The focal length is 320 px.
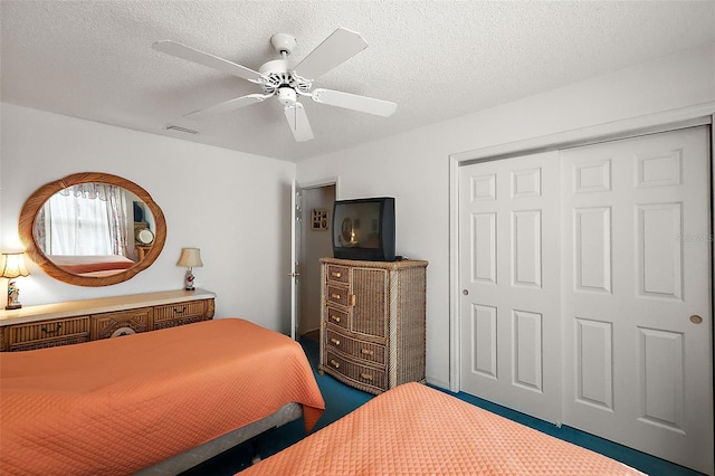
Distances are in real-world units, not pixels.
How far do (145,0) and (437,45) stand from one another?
138cm

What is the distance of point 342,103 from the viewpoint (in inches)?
71.7

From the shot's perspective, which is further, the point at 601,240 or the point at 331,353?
the point at 331,353

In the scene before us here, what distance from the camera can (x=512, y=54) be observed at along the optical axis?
1798 mm

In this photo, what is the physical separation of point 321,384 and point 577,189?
2.63m

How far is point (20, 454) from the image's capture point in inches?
46.4

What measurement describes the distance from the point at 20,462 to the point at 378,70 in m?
2.42

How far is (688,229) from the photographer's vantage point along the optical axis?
72.6 inches

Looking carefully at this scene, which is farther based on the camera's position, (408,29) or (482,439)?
(408,29)

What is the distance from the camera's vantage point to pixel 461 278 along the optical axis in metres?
2.78

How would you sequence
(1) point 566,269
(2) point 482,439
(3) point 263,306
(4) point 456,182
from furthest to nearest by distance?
(3) point 263,306
(4) point 456,182
(1) point 566,269
(2) point 482,439

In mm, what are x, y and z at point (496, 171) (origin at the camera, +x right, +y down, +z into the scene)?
(1118, -534, 2584)

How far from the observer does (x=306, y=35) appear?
5.30 feet

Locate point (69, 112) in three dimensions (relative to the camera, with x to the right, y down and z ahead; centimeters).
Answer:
(-240, -105, 269)

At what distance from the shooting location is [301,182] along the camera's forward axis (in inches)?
167

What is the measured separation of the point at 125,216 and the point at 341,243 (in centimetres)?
207

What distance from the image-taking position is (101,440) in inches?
52.8

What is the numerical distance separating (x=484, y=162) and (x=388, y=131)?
968 mm

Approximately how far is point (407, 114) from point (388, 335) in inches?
72.4

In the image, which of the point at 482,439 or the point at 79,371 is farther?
the point at 79,371

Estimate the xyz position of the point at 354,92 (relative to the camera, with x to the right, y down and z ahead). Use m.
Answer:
(-0.02, -1.02, 2.24)

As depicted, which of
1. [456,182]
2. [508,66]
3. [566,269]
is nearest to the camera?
[508,66]

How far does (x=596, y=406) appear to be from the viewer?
7.11 feet
